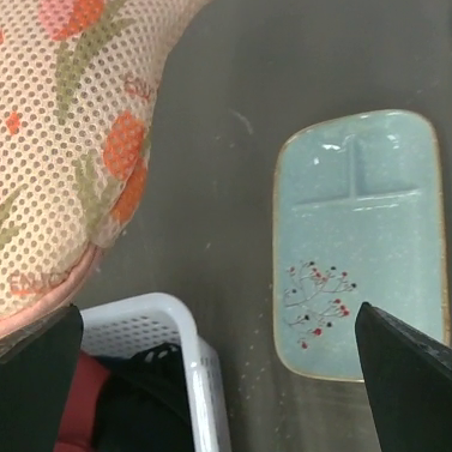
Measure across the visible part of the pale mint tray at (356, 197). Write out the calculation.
Actual size ≈ 13.7 cm
Edge pixels: (273, 251), (444, 241)
Size in pixels = √((444 - 273)² + (251 - 241)²) = 171 px
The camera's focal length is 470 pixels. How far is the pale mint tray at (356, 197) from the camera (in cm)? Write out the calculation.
Depth = focal length × actual size / size in pixels = 470 × 13.7 / 171 = 37.7 cm
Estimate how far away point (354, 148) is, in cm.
40.6
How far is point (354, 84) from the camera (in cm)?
43.4
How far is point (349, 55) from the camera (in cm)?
44.3
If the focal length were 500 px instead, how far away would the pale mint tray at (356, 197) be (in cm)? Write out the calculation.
Depth = focal length × actual size / size in pixels = 500 × 13.7 / 171 = 40.1 cm
